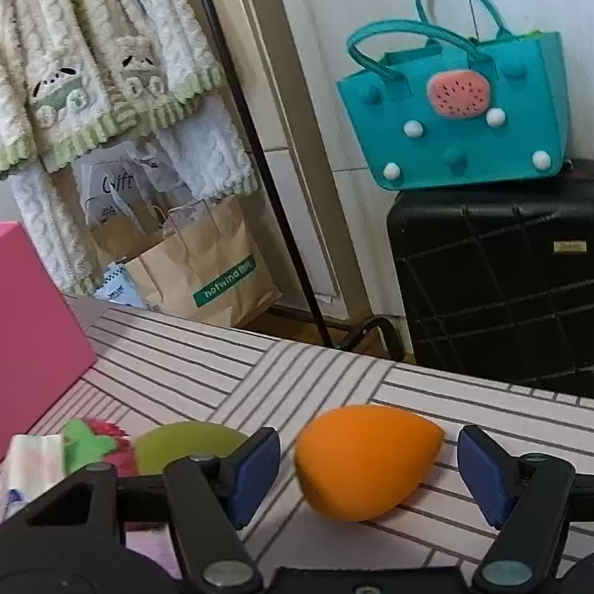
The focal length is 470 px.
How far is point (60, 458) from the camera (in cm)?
15.1
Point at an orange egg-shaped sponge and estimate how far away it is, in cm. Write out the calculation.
Position in the image: (364, 456)
Edges: (295, 463), (432, 463)
Apparent size = 432 - 295 = 137 px
Physical size ≈ 4.5 cm
Distance = focal length × physical size / apparent size = 470 × 4.5 / 137 = 15.4 cm
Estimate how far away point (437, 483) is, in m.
0.16
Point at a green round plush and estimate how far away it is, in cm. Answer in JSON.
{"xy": [171, 441], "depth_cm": 16.1}
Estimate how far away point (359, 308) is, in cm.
137.8
